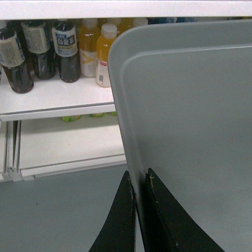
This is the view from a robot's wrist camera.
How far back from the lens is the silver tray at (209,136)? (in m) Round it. 0.12 m or so.
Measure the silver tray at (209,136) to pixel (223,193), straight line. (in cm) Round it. It comes to 3 cm.
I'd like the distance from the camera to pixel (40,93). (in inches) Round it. Close to 25 in.
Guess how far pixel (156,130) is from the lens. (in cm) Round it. It's about 12 cm away.
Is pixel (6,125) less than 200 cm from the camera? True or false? true
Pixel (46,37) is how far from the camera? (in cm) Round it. Somewhere near 56 cm.
